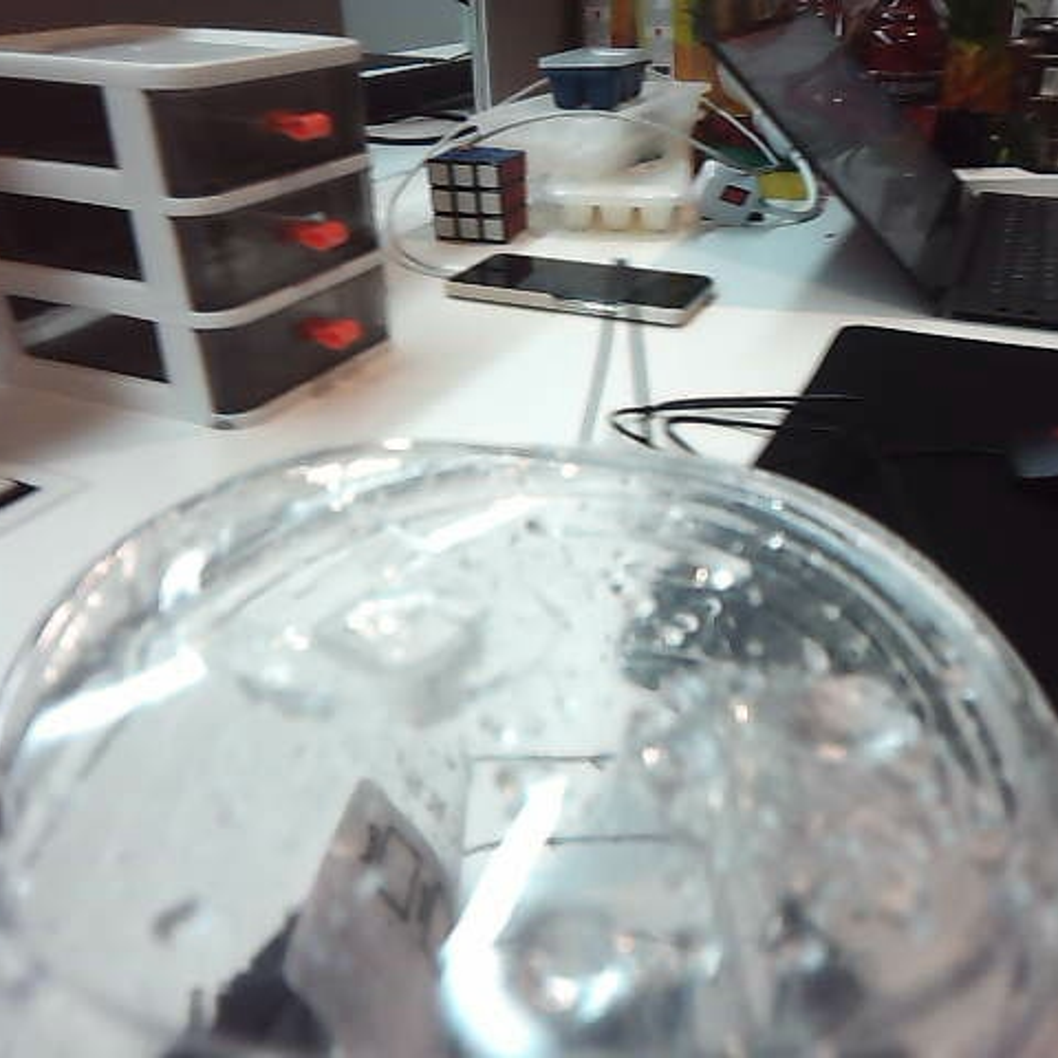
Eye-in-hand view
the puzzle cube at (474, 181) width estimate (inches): 2.7
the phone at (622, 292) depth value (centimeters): 63.0
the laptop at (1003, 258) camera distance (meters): 0.688
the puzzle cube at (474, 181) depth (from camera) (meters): 0.730
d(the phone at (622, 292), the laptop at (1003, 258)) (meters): 0.268
